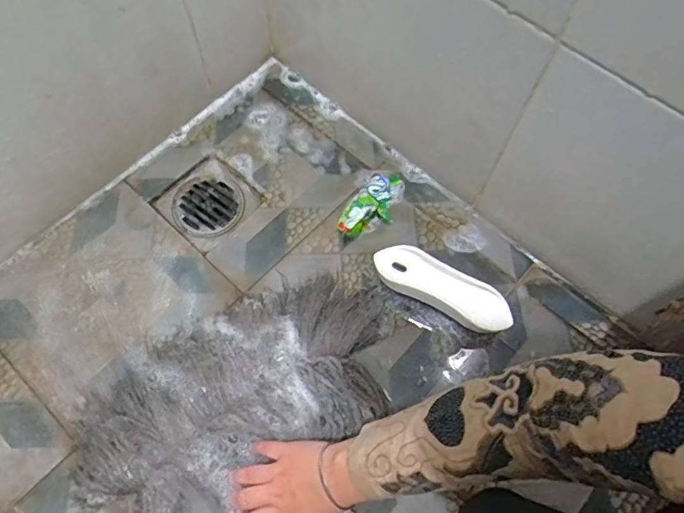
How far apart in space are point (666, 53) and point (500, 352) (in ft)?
1.236

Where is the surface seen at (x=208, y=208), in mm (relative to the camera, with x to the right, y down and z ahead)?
(-189, -69, 712)

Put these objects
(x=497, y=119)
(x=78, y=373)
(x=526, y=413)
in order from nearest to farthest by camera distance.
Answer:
1. (x=526, y=413)
2. (x=497, y=119)
3. (x=78, y=373)

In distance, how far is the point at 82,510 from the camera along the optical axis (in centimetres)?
53.6

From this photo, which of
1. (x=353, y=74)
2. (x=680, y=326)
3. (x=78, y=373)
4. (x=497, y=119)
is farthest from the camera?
(x=353, y=74)

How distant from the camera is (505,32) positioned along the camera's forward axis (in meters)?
0.463

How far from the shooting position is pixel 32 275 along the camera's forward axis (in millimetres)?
647

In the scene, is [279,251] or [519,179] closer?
[519,179]

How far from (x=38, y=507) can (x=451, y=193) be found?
2.036 feet

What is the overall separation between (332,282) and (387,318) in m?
0.087

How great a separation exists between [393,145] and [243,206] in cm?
23.5

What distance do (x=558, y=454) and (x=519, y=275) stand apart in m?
0.359

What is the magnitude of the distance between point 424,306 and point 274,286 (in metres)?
0.193

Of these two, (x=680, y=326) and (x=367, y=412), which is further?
(x=367, y=412)

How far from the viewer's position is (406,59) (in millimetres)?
589

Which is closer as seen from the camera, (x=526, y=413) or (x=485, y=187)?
(x=526, y=413)

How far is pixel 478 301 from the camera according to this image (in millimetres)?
589

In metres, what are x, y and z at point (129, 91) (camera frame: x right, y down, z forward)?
(-0.270, -0.209, 0.635)

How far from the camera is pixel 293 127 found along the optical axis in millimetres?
752

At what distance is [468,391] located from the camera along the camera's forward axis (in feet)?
1.269

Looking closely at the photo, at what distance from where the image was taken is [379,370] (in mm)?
603

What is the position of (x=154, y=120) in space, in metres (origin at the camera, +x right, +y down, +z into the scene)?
(-0.262, -0.191, 0.702)

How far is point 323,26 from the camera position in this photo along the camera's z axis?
2.172ft
